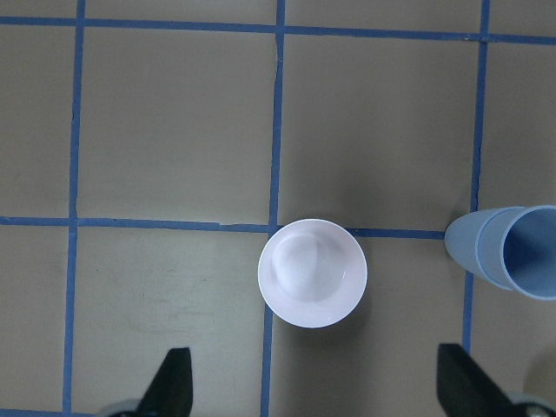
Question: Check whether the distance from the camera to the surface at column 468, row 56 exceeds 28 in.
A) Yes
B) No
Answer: B

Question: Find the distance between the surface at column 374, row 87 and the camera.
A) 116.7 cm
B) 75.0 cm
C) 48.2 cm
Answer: C

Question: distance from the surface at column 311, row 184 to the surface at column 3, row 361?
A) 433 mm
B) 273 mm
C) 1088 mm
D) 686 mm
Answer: A

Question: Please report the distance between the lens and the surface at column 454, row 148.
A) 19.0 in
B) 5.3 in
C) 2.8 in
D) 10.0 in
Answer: A

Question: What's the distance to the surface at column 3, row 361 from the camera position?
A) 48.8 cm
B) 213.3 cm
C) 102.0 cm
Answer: A

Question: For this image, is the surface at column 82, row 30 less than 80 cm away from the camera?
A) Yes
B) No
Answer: A

